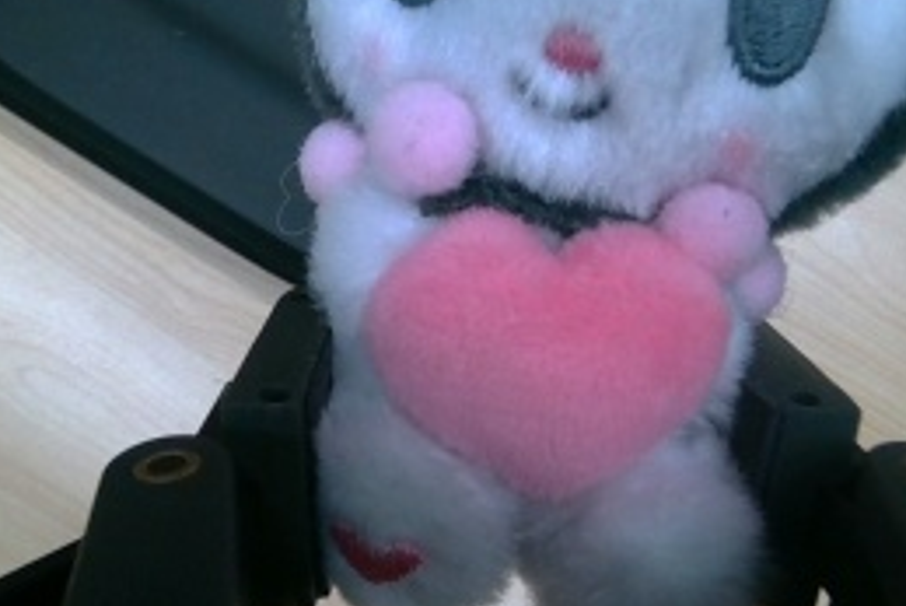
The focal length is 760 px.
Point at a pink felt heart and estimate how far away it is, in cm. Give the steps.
Location: (550, 352)
Opposite edges: (443, 440), (653, 230)
Span in pixels = sqrt((653 - 443)^2 + (440 - 230)^2) = 297 px
Physical span ≈ 2.9 cm
Depth = focal length * physical span / span in pixels = 760 * 2.9 / 297 = 7.4 cm
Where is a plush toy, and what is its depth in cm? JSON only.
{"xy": [638, 71], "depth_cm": 7.0}
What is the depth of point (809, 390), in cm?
7.9
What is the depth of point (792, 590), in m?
0.081
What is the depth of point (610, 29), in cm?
6.9
